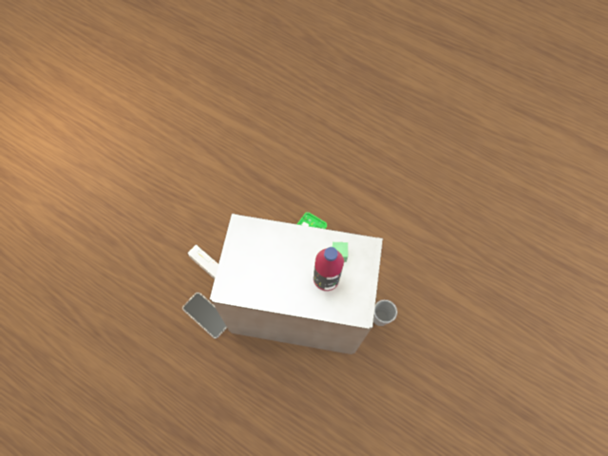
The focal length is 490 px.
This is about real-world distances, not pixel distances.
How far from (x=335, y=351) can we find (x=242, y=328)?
1.022ft

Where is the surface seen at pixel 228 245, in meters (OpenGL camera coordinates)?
(-0.199, -0.046, -1.279)

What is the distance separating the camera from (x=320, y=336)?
4.567ft

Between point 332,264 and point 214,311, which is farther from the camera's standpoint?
point 214,311

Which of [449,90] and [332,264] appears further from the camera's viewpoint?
[449,90]

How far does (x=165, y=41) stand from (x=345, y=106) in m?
0.825

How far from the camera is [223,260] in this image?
1.262 m

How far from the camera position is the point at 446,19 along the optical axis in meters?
2.150

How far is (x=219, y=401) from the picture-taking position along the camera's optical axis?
1497mm

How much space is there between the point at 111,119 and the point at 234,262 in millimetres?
1008

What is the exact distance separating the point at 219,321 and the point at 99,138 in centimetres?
87.7

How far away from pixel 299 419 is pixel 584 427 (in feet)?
2.854

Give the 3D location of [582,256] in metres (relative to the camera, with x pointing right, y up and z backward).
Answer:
(0.979, -0.102, -1.709)

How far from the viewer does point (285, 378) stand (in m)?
1.528

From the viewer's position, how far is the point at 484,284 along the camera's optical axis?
5.453 ft

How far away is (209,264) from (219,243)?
0.106 metres

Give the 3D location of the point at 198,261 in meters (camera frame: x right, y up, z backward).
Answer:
(-0.355, -0.113, -1.631)

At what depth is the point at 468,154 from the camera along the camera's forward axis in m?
1.871

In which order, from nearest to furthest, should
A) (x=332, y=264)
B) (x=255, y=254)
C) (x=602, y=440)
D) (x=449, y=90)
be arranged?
(x=332, y=264) < (x=255, y=254) < (x=602, y=440) < (x=449, y=90)

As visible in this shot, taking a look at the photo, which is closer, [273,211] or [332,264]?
[332,264]

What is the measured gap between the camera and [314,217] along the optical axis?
5.711ft

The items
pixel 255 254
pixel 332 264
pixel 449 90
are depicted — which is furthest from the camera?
pixel 449 90

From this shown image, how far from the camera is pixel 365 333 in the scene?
1262mm
